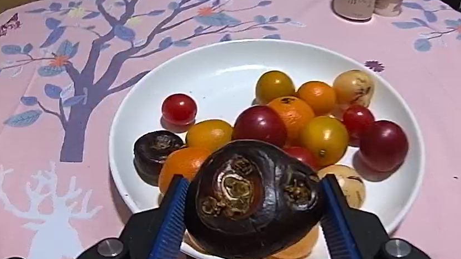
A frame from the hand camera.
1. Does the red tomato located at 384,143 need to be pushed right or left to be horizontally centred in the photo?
Left
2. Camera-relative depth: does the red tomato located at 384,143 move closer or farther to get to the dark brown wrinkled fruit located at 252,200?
Closer
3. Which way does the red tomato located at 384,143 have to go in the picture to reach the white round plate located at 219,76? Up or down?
Up
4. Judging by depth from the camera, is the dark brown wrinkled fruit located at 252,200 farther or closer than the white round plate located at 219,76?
Closer
